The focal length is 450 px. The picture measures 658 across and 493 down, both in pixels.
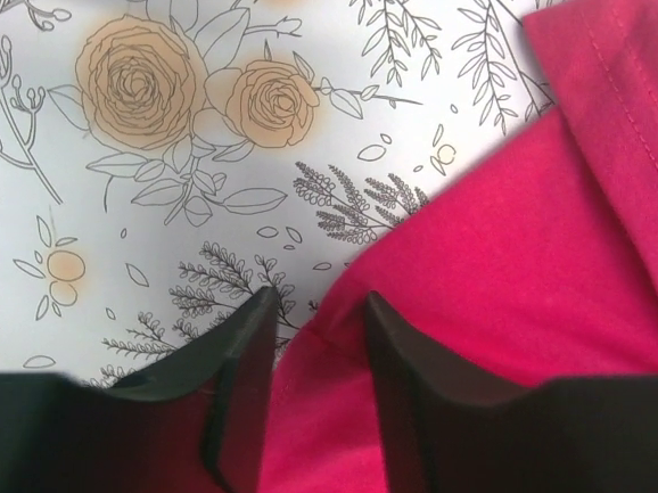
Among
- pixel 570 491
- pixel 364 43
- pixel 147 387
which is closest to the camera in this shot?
pixel 570 491

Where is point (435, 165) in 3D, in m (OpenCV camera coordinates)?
(0.034, -0.026, 0.142)

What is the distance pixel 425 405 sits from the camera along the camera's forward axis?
65 mm

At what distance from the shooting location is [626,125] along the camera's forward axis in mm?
129

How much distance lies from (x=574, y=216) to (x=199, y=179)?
0.119 meters

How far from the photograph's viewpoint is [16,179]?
141mm

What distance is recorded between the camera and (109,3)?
0.129 m

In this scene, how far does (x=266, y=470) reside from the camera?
0.153 meters

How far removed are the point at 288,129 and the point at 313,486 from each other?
121 mm

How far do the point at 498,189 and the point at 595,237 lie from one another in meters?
0.035

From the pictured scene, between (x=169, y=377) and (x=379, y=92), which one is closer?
(x=169, y=377)

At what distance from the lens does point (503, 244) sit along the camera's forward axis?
0.143 m

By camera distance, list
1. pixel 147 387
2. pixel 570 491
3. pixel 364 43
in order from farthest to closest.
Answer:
pixel 364 43 > pixel 147 387 > pixel 570 491

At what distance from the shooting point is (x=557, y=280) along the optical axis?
144 millimetres

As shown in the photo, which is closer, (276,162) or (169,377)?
(169,377)

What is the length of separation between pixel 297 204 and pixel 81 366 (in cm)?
9.8

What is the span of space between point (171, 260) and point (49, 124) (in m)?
0.056

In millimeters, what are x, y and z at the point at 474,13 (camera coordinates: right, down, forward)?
(43, -69, 131)

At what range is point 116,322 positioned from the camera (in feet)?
0.503

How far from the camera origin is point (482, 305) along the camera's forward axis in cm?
14.6

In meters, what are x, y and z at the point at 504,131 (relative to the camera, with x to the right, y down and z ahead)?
(0.055, -0.036, 0.139)

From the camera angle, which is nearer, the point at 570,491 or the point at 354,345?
the point at 570,491
